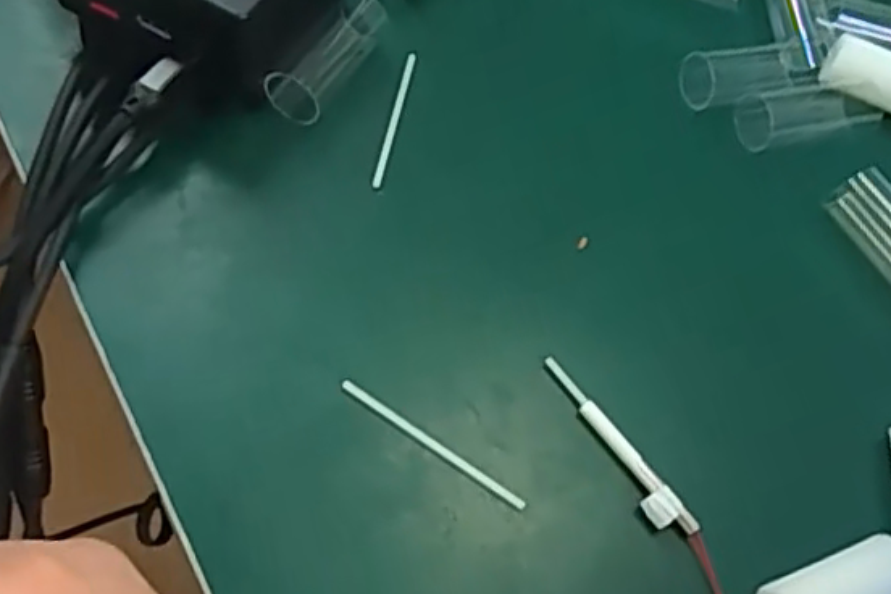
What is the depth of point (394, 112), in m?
0.317
